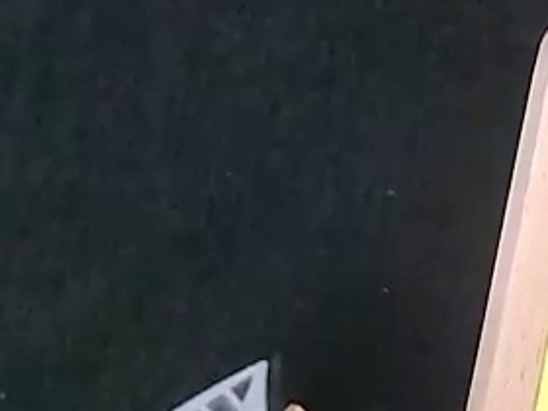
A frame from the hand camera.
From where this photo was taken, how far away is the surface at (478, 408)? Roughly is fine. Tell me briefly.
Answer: Roughly 16 centimeters from the viewpoint.
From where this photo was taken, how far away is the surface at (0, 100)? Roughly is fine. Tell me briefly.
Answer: Roughly 16 centimeters from the viewpoint.
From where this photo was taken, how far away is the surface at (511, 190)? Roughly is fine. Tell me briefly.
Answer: Roughly 17 centimeters from the viewpoint.
